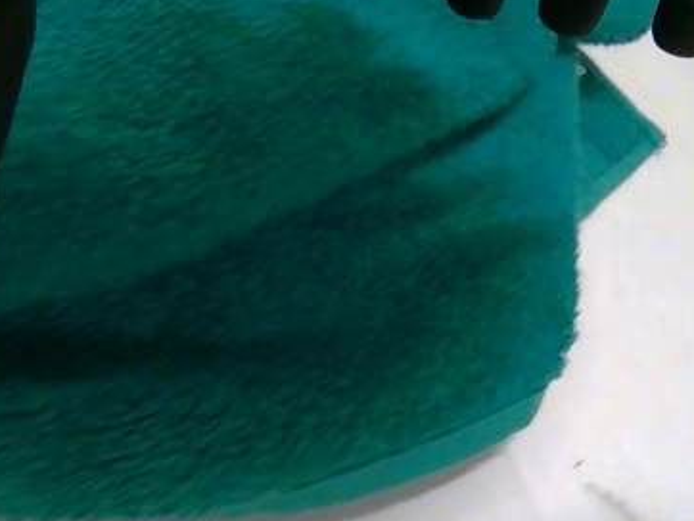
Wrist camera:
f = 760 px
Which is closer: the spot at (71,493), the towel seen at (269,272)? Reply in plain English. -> Of the spot at (71,493) and the towel seen at (269,272), the lower depth value goes to the spot at (71,493).
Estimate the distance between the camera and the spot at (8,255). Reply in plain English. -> The spot at (8,255) has a depth from the camera of 5.8 inches.
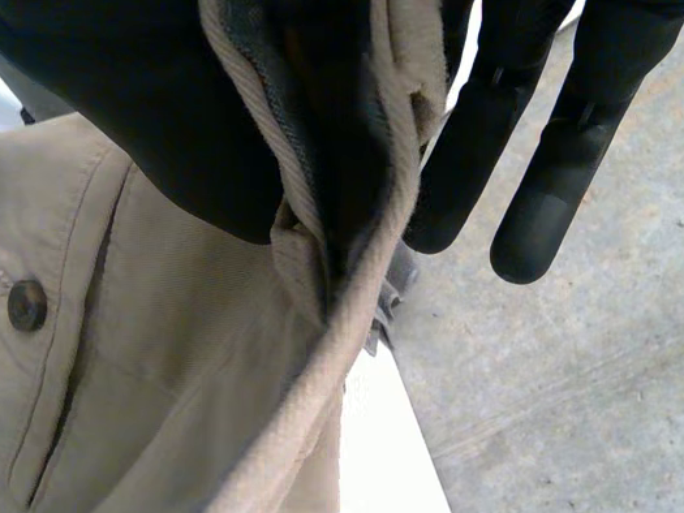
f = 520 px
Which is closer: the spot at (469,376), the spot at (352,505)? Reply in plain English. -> Of the spot at (469,376) and the spot at (352,505), the lower depth value goes to the spot at (352,505).
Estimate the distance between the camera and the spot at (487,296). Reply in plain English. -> The spot at (487,296) has a depth from the camera of 33.0 inches.
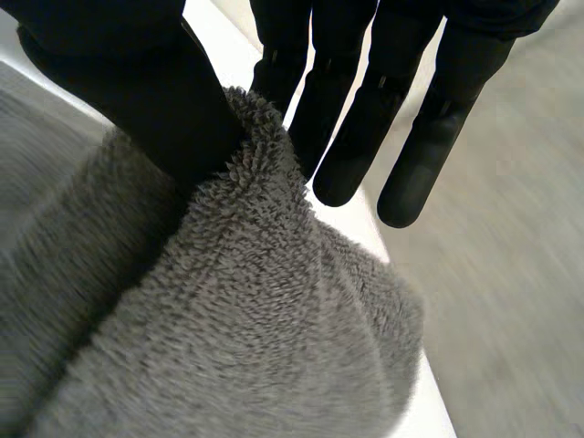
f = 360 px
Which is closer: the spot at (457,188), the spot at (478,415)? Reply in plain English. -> Of the spot at (457,188) and the spot at (478,415), the lower depth value goes to the spot at (478,415).
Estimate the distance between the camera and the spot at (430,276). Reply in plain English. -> The spot at (430,276) has a depth from the camera of 27.3 inches.
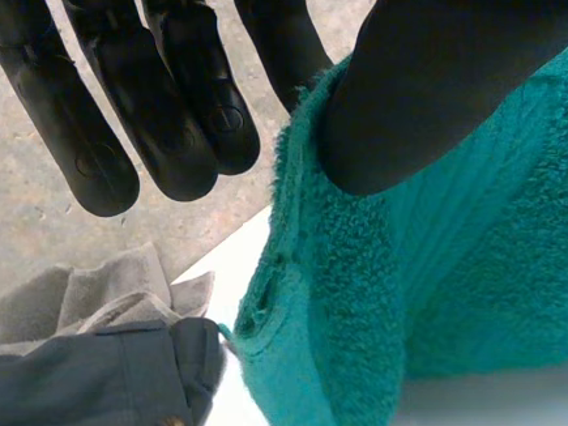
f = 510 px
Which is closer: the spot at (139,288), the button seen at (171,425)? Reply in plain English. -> Of the spot at (139,288) and the button seen at (171,425), the lower depth value goes to the button seen at (171,425).
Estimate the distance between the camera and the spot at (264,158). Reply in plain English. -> The spot at (264,158) has a depth from the camera of 26.8 inches.
